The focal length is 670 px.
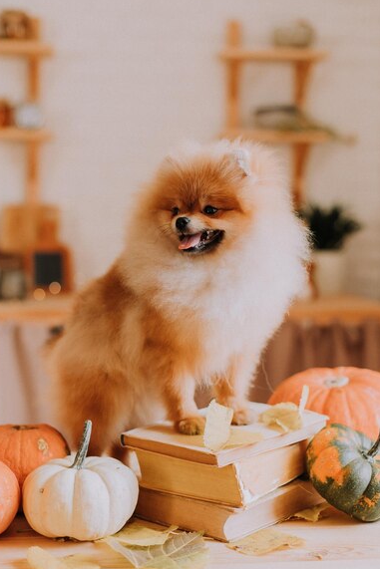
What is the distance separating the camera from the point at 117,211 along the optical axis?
149 inches

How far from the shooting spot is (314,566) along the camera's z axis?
2.77 ft

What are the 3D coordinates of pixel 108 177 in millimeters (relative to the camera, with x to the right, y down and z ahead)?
(-454, -593, 3750)

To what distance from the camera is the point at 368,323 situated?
320 centimetres

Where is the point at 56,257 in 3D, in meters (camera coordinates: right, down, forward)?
(-0.69, -0.14, 3.50)

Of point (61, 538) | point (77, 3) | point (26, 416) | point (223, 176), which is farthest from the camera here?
point (77, 3)

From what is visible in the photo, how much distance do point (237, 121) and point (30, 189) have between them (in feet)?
3.99

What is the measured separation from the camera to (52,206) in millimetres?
3698

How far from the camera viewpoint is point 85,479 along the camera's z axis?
2.98 feet

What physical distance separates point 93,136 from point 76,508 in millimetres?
3070

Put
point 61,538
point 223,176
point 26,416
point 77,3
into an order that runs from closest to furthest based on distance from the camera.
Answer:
point 61,538, point 223,176, point 26,416, point 77,3

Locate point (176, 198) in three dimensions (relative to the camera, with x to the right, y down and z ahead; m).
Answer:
(-0.02, -0.14, 1.11)

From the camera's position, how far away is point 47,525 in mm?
906

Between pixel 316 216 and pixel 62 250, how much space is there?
4.42 ft

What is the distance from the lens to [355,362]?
10.6ft

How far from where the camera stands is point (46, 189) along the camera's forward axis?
3.77m

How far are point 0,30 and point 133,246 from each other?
113 inches

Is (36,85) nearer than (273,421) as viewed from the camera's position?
No

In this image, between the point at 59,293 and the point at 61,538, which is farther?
the point at 59,293

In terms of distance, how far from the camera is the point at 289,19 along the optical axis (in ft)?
12.4

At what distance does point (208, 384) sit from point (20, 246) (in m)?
2.55

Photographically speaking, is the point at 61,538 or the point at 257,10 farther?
the point at 257,10

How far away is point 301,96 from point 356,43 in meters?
0.45
